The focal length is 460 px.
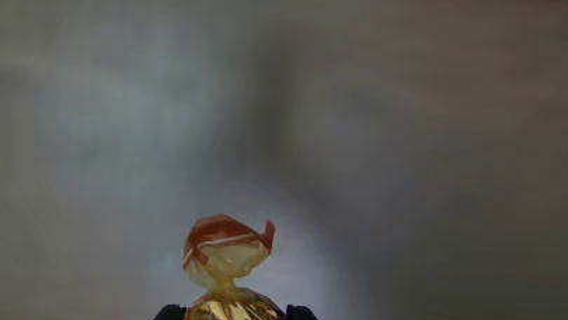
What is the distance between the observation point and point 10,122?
21.5 centimetres

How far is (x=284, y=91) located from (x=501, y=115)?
10.4 centimetres

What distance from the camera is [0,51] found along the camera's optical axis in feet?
0.691

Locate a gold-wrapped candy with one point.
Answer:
(229, 278)

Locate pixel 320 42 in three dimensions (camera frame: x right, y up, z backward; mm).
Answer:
(17, 55, -219)

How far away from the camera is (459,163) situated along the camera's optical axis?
9.03 inches

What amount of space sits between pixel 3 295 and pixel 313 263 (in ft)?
0.529

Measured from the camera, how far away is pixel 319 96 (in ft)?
0.727

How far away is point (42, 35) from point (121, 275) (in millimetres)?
124

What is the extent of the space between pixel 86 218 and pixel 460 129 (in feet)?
0.618

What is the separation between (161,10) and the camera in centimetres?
21.3

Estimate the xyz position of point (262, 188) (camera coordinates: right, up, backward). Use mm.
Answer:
(-11, -14, -226)

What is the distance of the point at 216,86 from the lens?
21.8cm

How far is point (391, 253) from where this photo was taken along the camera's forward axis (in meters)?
0.233

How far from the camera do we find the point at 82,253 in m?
0.225
